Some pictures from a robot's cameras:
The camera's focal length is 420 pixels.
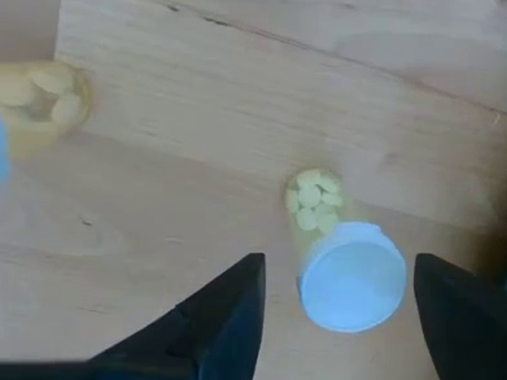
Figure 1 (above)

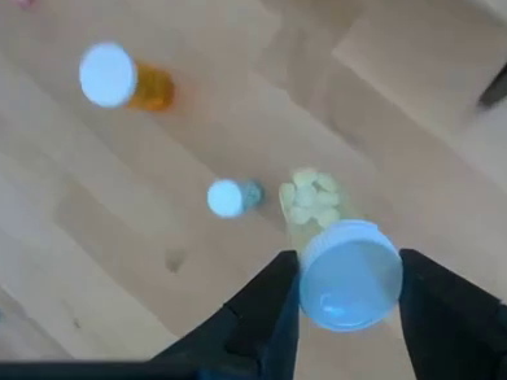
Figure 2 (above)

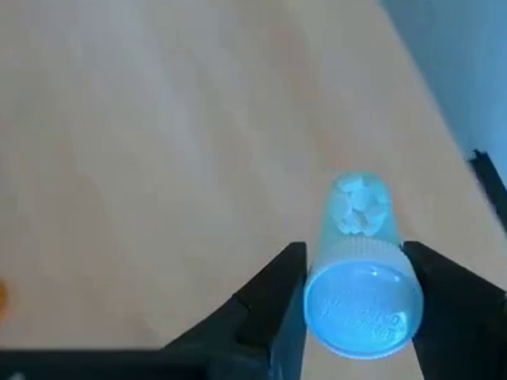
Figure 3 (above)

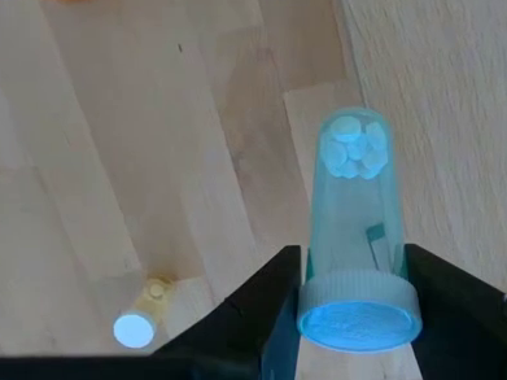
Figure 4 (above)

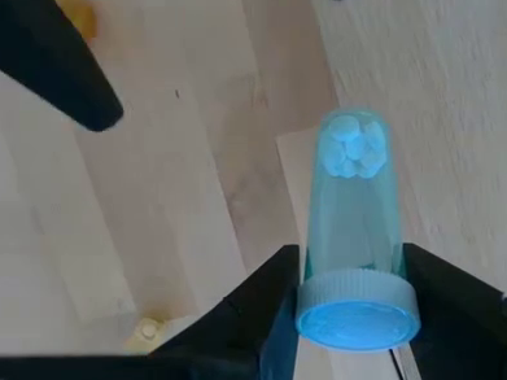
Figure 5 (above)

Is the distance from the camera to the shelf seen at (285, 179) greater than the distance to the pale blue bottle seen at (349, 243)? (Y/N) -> Y
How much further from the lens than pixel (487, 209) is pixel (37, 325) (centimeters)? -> 19.8 cm
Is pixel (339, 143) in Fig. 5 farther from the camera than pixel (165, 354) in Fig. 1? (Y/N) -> Y
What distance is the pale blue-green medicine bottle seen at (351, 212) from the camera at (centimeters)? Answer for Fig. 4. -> 9.6 cm
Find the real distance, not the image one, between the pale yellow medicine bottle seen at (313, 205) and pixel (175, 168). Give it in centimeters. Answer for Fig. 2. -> 26.2 cm
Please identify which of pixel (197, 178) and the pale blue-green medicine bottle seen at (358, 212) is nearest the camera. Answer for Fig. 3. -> The pale blue-green medicine bottle seen at (358, 212)
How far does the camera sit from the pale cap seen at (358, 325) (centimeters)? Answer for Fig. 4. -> 8.4 cm
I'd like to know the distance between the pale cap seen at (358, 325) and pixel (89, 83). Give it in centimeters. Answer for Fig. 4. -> 28.2 cm
